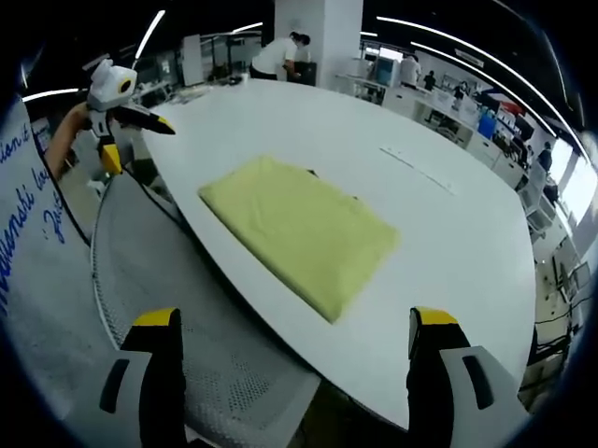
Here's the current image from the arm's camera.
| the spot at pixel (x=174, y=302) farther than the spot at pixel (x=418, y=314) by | 16cm |
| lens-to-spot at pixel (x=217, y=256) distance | 30cm |
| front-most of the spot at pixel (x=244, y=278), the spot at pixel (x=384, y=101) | the spot at pixel (x=244, y=278) |
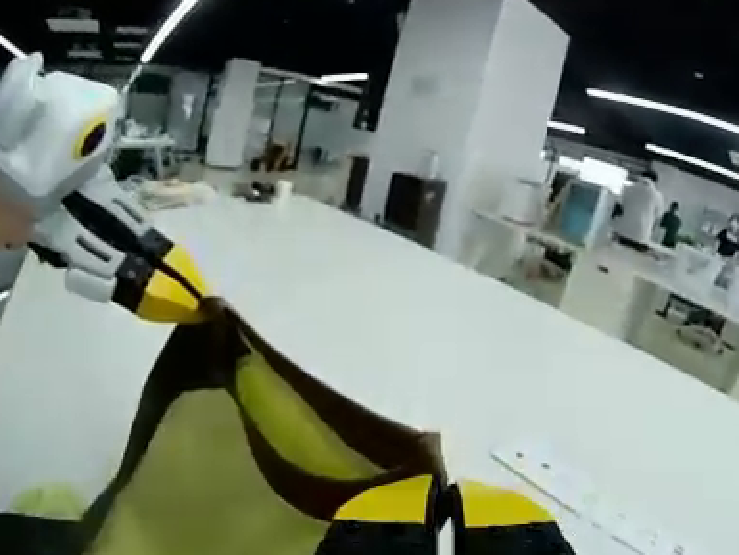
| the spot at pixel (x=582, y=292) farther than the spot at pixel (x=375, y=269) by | 109cm |
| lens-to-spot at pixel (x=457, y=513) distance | 9cm |
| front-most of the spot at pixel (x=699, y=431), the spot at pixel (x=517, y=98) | the spot at pixel (x=699, y=431) |
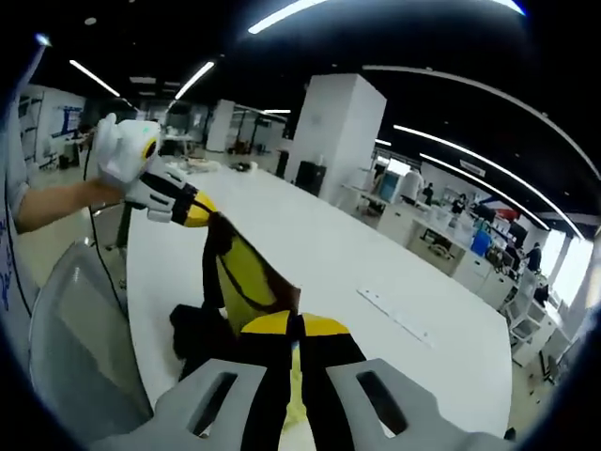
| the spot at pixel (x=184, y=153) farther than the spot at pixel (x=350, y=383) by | 453cm |
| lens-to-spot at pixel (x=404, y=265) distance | 79cm |
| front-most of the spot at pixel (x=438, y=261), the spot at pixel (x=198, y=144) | the spot at pixel (x=438, y=261) |
